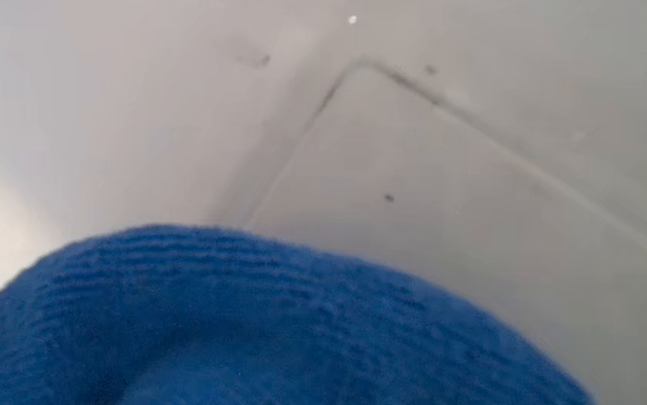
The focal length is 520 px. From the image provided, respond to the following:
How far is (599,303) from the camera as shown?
0.085 metres

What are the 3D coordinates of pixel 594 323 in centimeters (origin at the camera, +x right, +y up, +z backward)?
(3.7, -1.7, -8.6)

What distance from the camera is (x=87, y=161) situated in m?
0.109

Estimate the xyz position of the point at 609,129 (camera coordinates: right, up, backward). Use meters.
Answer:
(0.038, 0.009, -0.085)

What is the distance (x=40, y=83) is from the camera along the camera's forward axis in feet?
0.368

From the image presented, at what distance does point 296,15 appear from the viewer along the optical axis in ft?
0.314

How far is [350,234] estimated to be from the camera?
0.095 meters

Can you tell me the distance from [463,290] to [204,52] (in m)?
0.062

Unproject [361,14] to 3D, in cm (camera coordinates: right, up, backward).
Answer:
(0.5, 2.9, -9.3)

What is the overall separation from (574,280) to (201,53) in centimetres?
7.2

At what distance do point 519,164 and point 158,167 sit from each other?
65 millimetres

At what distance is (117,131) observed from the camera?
0.351ft

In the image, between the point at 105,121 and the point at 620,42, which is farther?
the point at 105,121

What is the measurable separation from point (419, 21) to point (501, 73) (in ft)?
0.048

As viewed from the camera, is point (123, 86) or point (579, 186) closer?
point (579, 186)

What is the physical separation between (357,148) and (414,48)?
0.056 ft

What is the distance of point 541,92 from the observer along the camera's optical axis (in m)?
0.087

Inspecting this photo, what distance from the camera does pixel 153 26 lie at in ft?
0.340

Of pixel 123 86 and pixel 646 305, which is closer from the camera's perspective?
pixel 646 305

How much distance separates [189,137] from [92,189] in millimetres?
28

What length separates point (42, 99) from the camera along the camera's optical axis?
11.2cm
